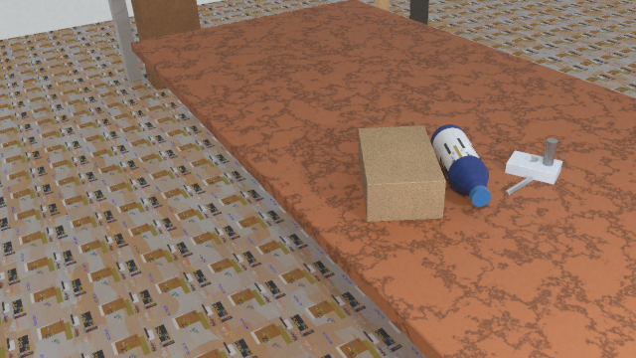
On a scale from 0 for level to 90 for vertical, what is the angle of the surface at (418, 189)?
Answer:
roughly 90 deg
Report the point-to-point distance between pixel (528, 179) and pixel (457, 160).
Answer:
roughly 13.3 cm
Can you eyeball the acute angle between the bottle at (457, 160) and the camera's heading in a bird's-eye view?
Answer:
roughly 2 deg
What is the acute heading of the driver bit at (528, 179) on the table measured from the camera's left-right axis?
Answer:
roughly 39 deg
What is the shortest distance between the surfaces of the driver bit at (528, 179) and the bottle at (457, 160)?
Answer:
roughly 3.3 cm
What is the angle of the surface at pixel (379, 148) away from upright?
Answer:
roughly 90 deg
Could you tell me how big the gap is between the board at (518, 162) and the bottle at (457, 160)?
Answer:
roughly 5.2 cm
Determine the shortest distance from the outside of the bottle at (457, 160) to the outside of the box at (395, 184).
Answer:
roughly 1.6 cm
